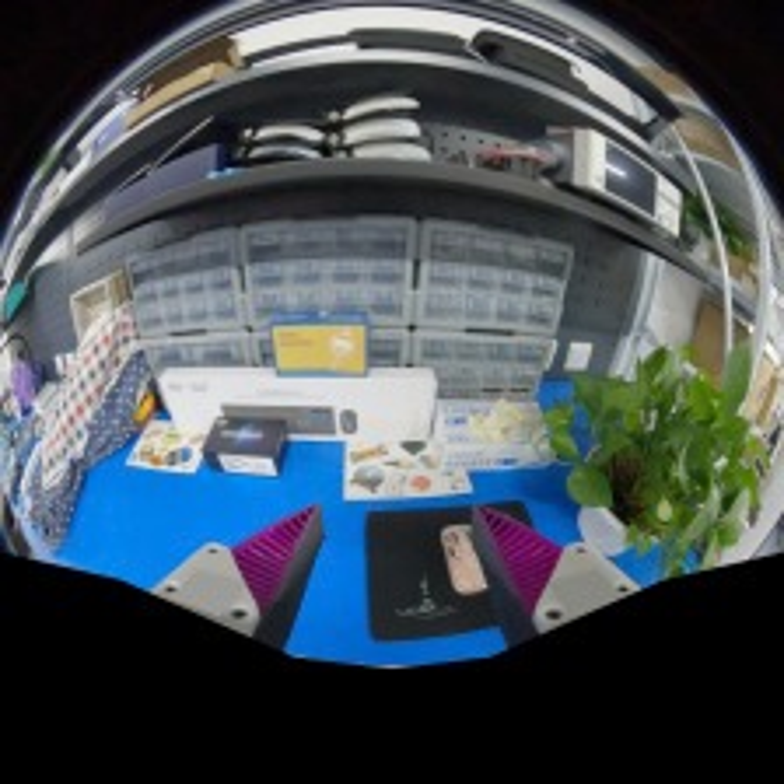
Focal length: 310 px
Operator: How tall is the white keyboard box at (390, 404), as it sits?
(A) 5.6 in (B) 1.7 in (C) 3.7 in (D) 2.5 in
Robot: A
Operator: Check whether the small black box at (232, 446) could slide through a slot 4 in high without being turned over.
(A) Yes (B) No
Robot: A
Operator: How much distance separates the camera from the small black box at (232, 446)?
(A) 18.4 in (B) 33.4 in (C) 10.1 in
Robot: A
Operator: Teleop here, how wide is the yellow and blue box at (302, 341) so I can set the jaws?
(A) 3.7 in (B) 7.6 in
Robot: A
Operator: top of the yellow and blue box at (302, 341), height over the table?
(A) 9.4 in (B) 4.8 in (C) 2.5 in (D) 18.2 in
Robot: A
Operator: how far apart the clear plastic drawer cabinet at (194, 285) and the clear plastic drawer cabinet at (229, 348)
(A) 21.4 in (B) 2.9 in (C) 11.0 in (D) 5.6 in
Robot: D
